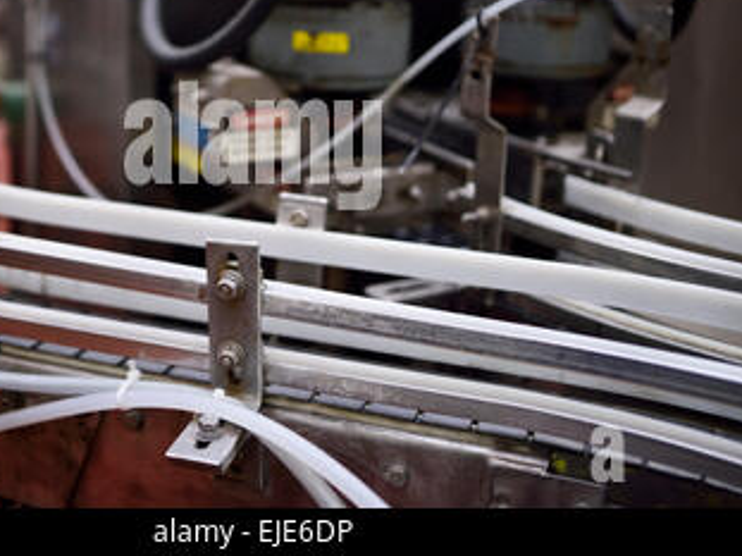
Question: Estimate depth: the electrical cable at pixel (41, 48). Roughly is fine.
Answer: That's 2.2 metres.

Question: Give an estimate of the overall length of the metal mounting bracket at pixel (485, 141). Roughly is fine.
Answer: Somewhere around 0.2 metres.

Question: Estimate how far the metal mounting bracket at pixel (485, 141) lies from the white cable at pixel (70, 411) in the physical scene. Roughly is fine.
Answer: I'd say 0.5 metres.

